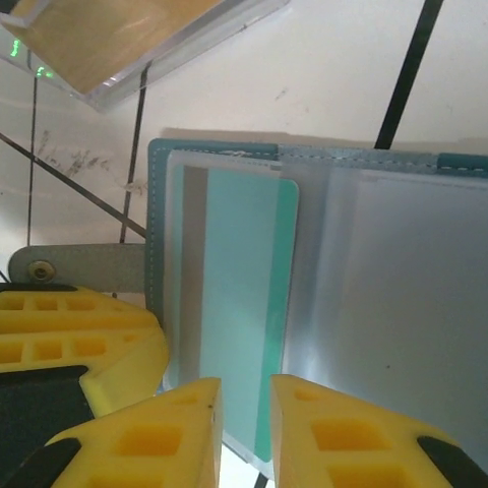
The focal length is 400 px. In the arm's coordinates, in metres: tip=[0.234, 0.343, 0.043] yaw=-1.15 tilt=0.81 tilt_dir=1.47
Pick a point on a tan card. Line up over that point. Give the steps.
Tan card: pixel (106, 35)
Going straight down, the gripper lands at: (300, 368)
Error right in the image: about -0.065 m
Error up in the image: about 0.102 m
Image right, in the arm's axes = (cos(yaw), sin(yaw)) = (cos(-1.15), sin(-1.15)) = (0.408, -0.913)
Image up, in the arm's axes = (-sin(yaw), cos(yaw)) = (0.913, 0.408)
Move = error right * image right + error up * image up = -0.065 * (0.408, -0.913) + 0.102 * (0.913, 0.408) = (0.067, 0.101) m
New position = tip + move = (0.234, 0.343) + (0.067, 0.101) = (0.301, 0.444) m
Distance to move = sqrt(0.067^2 + 0.101^2) = 0.121 m
Lined up before the move (within 0.02 m)? 0.121 >= 0.02, so no
